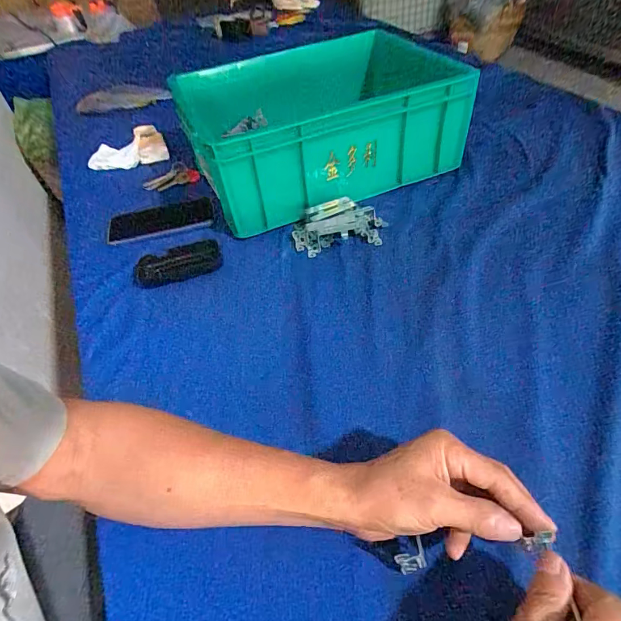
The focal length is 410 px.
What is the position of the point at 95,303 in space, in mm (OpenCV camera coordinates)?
(-294, -8, 571)

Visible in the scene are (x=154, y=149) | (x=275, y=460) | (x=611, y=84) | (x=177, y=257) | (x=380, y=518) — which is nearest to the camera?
(x=380, y=518)

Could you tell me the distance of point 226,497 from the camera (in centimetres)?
30.9

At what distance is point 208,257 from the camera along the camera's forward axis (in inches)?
22.69

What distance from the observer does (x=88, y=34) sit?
5.429ft

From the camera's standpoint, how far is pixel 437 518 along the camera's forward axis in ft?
0.86

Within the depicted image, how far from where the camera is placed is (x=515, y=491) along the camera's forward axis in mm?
266

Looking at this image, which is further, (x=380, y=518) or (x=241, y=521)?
(x=241, y=521)

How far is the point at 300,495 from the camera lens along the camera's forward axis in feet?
0.98

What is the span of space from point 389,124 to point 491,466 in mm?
477

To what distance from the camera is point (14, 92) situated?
1385 mm

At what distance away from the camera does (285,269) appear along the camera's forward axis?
58.6 cm

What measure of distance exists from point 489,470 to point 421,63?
83.9 cm

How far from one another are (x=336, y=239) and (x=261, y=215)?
11.6 centimetres

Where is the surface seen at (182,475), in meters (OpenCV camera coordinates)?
(-0.100, 0.129, 0.316)

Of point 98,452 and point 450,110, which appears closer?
point 98,452

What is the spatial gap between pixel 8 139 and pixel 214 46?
2.529 feet

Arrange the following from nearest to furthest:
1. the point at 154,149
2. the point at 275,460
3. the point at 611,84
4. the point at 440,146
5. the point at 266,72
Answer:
the point at 275,460, the point at 440,146, the point at 266,72, the point at 154,149, the point at 611,84

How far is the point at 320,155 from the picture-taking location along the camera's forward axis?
24.35 inches

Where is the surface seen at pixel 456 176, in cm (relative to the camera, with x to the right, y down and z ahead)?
(23.5, -21.4, 66.5)

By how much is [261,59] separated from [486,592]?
785 mm

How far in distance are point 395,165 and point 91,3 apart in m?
1.63
